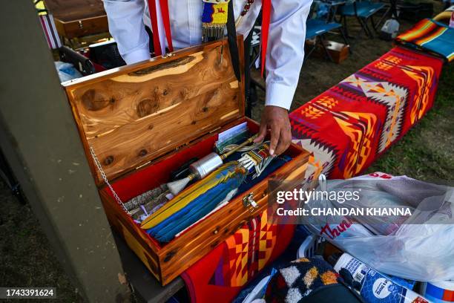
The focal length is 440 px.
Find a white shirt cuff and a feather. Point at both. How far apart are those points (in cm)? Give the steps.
White shirt cuff: at (279, 95), depth: about 143.3 cm
Feather: at (194, 194), depth: about 122.8 cm
Difference across the image: about 39.9 cm
Depth difference = 143.3 - 122.8 = 20.5 cm
Distance = sqrt(difference across the image^2 + depth difference^2) = sqrt(39.9^2 + 20.5^2) = 44.9 cm
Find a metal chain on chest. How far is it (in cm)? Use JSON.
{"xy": [106, 179], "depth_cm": 119.4}
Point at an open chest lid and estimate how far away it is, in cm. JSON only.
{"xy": [156, 106], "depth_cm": 124.1}
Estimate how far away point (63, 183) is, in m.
0.86
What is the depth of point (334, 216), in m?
1.48
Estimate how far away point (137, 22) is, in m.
1.42
